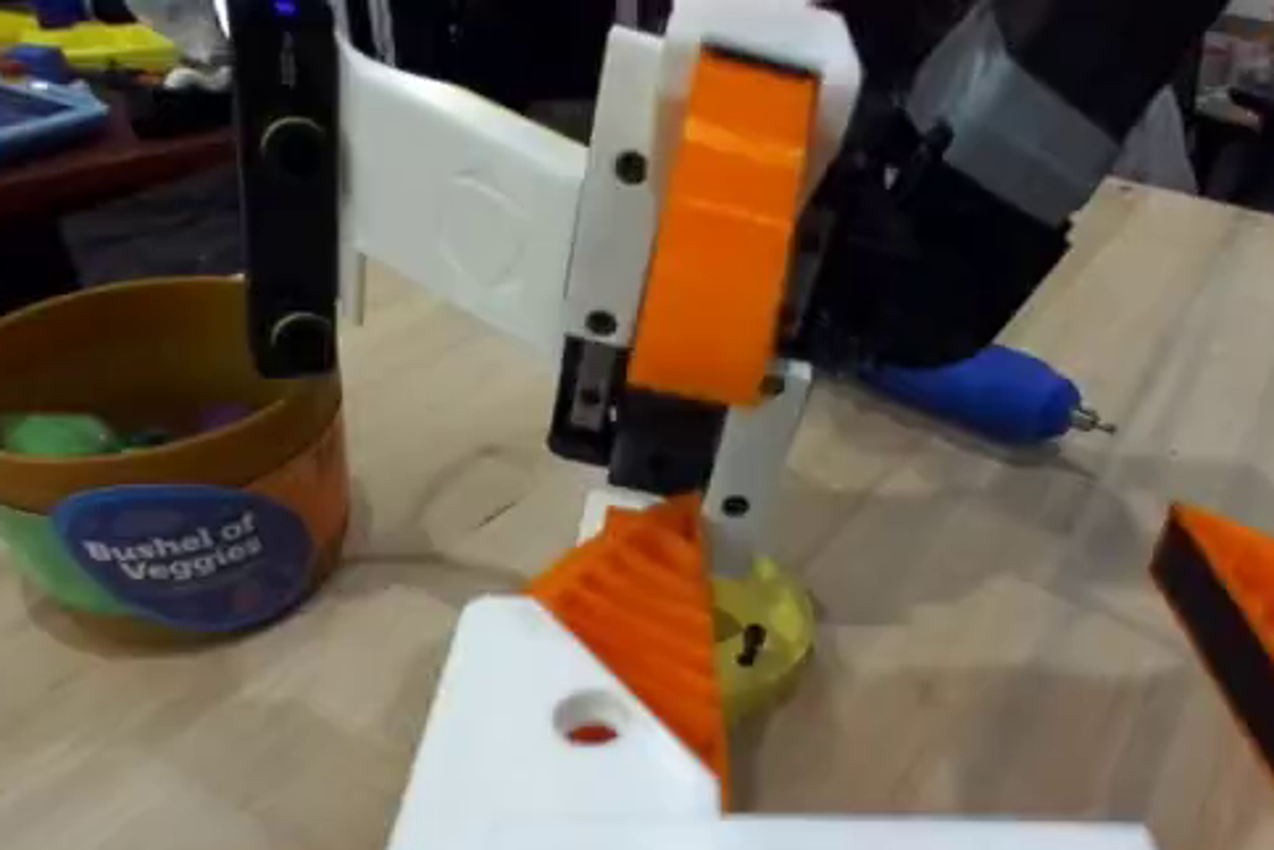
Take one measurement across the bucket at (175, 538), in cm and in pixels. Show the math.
True size ≈ 16.4 cm
Edge pixels: (66, 297), (272, 619)
Size in pixels = √((272 − 66)² + (619 − 297)²) = 382 px
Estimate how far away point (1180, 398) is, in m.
0.571
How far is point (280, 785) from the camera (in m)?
0.334
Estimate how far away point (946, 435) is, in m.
0.527
